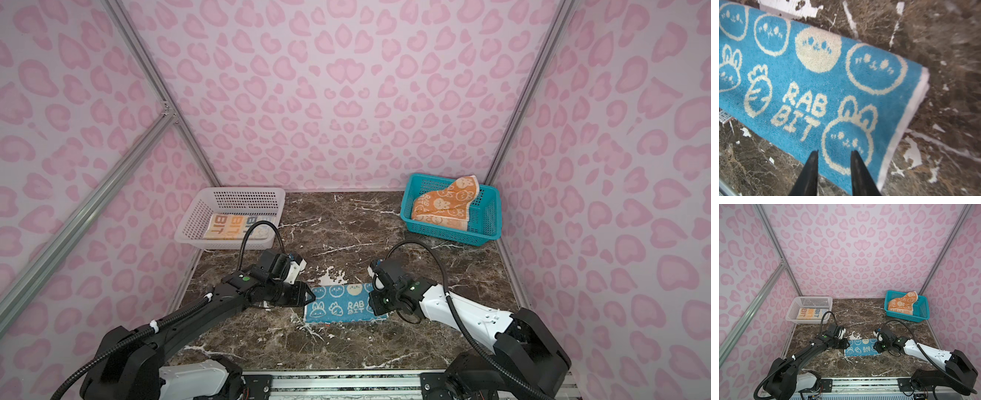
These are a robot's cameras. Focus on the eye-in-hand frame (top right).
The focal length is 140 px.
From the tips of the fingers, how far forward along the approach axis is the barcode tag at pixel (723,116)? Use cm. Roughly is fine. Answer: 9 cm
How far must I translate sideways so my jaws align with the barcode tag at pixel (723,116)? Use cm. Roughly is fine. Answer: 16 cm left
